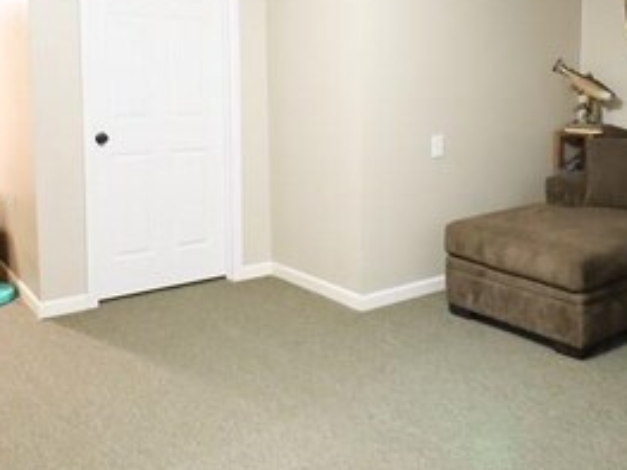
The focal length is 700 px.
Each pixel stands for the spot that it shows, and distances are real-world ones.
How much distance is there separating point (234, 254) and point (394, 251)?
1.12 m

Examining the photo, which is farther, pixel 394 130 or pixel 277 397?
pixel 394 130

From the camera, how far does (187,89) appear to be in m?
4.33

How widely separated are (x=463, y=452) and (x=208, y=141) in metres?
2.64

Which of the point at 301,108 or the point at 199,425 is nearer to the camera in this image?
the point at 199,425

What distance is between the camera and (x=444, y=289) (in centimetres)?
431

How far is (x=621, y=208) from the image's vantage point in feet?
13.5

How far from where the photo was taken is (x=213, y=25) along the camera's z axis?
432cm

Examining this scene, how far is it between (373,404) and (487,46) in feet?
7.97

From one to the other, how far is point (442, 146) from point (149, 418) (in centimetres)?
226

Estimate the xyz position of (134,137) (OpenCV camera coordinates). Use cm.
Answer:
(-103, -60, 421)

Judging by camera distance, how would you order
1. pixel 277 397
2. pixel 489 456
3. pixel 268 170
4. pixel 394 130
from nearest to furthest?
pixel 489 456
pixel 277 397
pixel 394 130
pixel 268 170

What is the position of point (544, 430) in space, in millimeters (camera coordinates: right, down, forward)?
(878, 719, 2660)

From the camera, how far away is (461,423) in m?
2.75

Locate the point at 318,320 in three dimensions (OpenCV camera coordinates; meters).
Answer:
(0.05, 0.44, 3.89)

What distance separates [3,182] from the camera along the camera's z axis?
4622mm

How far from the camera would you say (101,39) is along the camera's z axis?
156 inches

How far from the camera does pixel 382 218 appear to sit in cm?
401

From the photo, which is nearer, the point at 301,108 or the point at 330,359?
the point at 330,359

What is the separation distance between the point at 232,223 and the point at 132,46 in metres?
1.27

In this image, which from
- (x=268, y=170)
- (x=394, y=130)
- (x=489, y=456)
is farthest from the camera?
(x=268, y=170)

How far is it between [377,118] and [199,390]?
1.70 meters

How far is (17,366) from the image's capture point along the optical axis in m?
3.46
